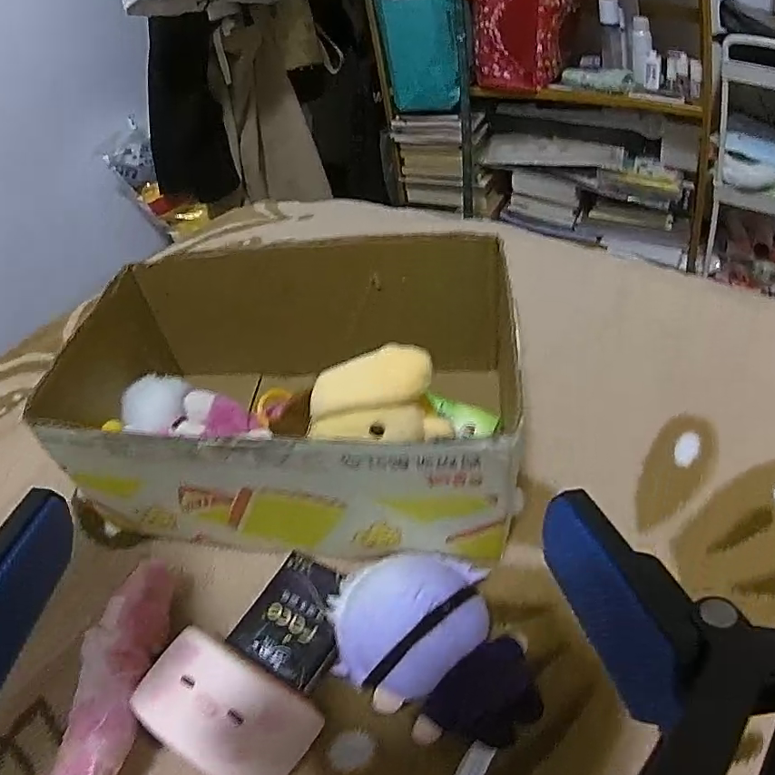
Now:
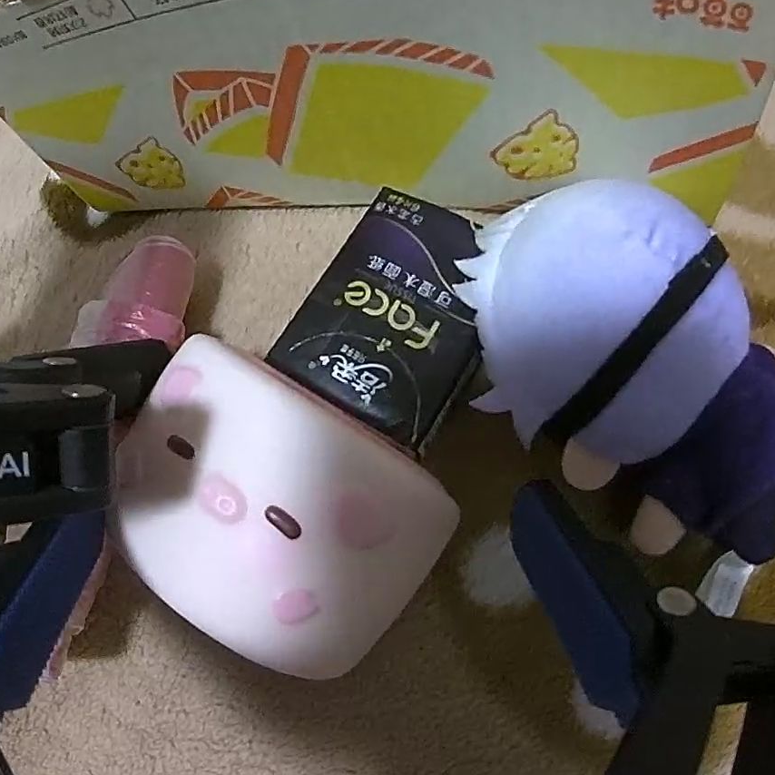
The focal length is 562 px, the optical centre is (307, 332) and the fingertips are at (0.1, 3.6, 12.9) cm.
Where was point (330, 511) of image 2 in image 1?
[256, 715]
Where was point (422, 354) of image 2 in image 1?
[306, 644]
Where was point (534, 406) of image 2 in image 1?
[360, 672]
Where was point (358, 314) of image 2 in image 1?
[274, 622]
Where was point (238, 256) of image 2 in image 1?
[207, 574]
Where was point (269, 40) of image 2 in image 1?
[232, 482]
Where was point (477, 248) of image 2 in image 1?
[338, 591]
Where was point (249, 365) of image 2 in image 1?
[216, 644]
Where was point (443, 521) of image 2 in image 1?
[315, 724]
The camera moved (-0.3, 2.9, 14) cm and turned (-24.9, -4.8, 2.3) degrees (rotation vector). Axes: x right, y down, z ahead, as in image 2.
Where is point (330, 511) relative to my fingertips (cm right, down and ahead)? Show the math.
Match in image 1: (256, 715)
Lens distortion: too large to triangulate
Estimated depth ≈ 9.9 cm
Right of the camera = (x - centre x) * depth / focal length = (330 - 307) * 9.9 / 562 = 0.4 cm
Down from the camera = (y - centre y) * depth / focal length = (511 - 332) * 9.9 / 562 = 3.2 cm
From the fingertips = (right, down, depth) - fingertips = (0.4, 3.2, 9.9) - (0.1, 3.6, 12.9) = (0.3, -0.4, -3.0) cm
Between the fingers? maybe
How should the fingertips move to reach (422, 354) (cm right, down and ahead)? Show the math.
Match in image 1: (306, 644)
Lens distortion: large, but it mostly cancels out here
With the camera's turn undone = (306, 644) rotated by (24.9, 4.8, -2.3) degrees = (358, 372)
Parallax in x = 358 - 422 = -64 px
Pixels from centre = 358 - 307 = 51 px
Depth = (focal length * move right - pixels from centre * move ahead) / parallax = (562 * (-0.3) - 51 * 14) / (-64) = (-168.6 - 714) / (-64) = -882.6 / (-64) = 13.8 cm
Right of the camera = (x - centre x) * depth / focal length = (422 - 307) * 13.8 / 562 = 2.8 cm
Down from the camera = (y - centre y) * depth / focal length = (354 - 332) * 13.8 / 562 = 0.5 cm
From the fingertips = (right, down, depth) - fingertips = (2.8, 0.5, 13.8) - (0.1, 3.6, 12.9) = (2.7, -3.1, 0.9) cm
Between the fingers? no
